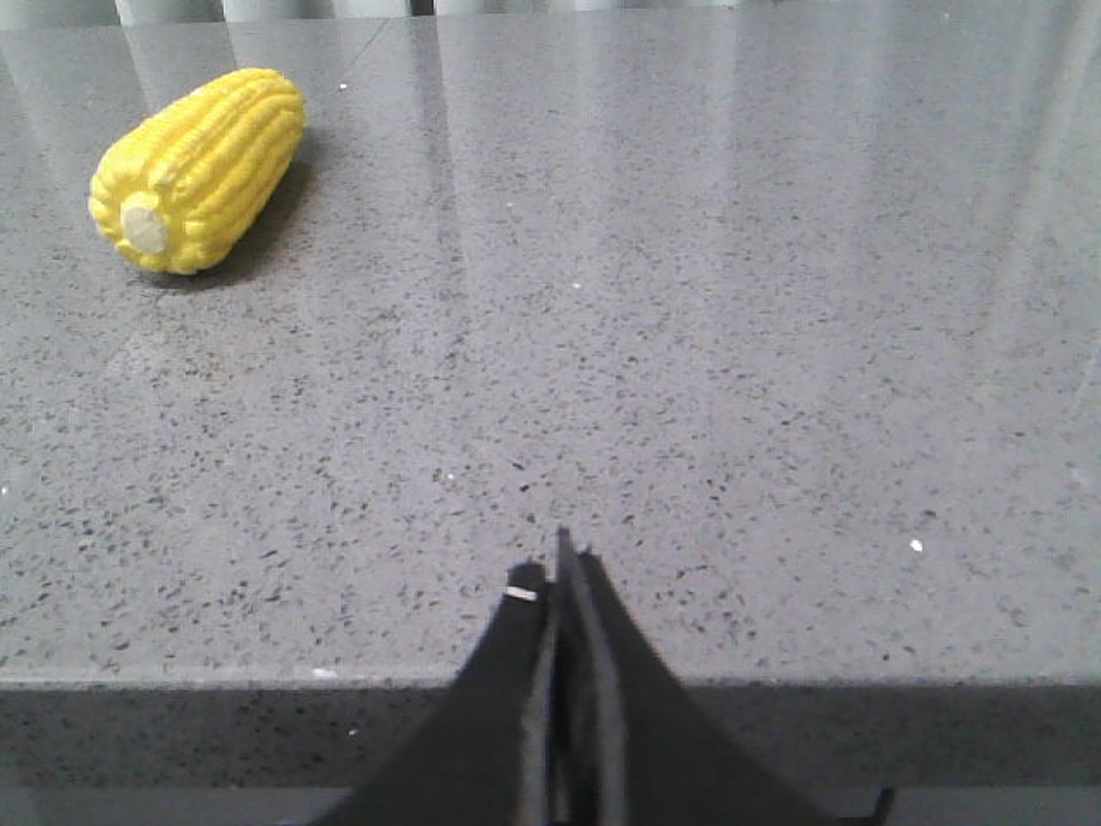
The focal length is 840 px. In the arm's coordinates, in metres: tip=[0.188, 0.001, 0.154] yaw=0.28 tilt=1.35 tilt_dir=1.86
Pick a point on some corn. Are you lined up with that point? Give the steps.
Corn: at (184, 181)
Where the gripper would land if lowered vertically: (585, 824)
Gap right in the picture ≈ -0.126 m
Gap up in the picture ≈ 0.202 m
Picture right, in the arm's axes = (cos(yaw), sin(yaw)) = (cos(0.28), sin(0.28)) = (0.961, 0.276)
Picture up, in the arm's axes = (-sin(yaw), cos(yaw)) = (-0.276, 0.961)
Move = gap right * picture right + gap up * picture up = -0.126 * (0.961, 0.276) + 0.202 * (-0.276, 0.961) = (-0.177, 0.159) m
New position = tip + move = (0.188, 0.001) + (-0.177, 0.159) = (0.011, 0.160) m
Distance to move = sqrt((-0.177)^2 + 0.159^2) = 0.238 m
Lined up (within 0.02 m)? 0.238 >= 0.02, so no
